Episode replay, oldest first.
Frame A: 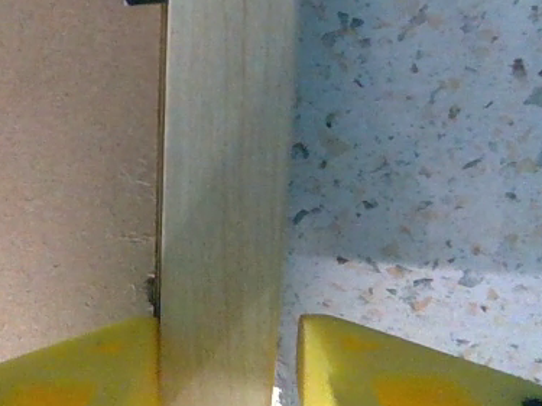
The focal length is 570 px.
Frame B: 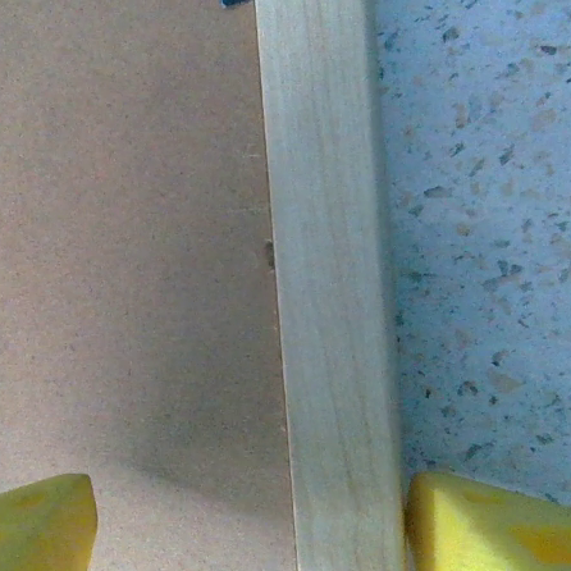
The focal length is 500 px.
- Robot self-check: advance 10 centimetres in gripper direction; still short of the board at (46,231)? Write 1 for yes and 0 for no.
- 0
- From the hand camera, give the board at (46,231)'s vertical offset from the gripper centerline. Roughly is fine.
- up: 4 centimetres
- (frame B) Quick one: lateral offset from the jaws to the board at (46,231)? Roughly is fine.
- left: 5 centimetres
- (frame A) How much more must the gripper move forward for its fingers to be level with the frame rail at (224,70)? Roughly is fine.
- about 1 centimetre
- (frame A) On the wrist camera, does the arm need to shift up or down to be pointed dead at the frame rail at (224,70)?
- up
